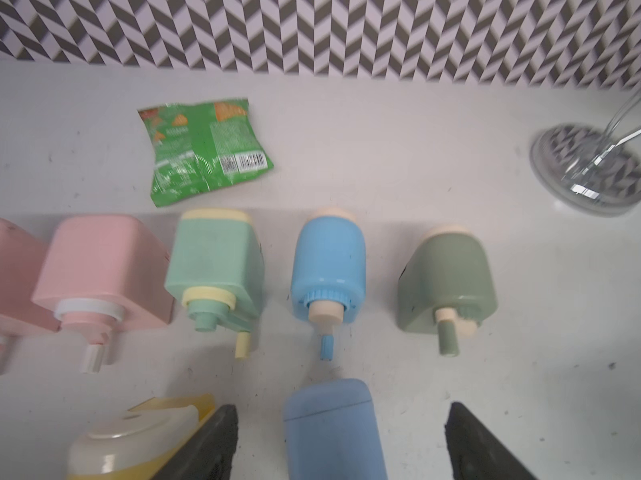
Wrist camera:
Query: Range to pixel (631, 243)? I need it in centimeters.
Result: 33.0 cm
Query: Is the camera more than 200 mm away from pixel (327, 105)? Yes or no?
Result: yes
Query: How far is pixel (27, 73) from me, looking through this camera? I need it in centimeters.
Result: 41.3 cm
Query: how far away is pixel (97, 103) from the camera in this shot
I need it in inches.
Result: 15.4 in
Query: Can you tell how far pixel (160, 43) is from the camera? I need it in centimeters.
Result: 42.4 cm
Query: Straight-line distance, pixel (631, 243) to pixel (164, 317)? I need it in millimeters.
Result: 539 mm
